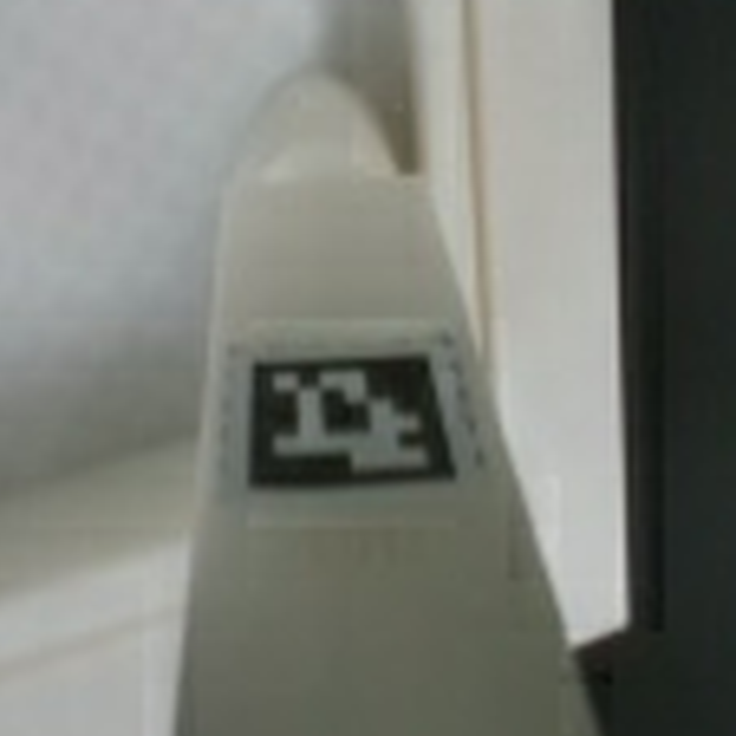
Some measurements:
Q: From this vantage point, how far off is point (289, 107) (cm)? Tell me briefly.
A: That's 18.2 cm.
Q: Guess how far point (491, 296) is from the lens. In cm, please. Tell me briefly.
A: It's about 17.6 cm away.
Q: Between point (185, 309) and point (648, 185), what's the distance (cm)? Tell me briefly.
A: It's about 9.0 cm.
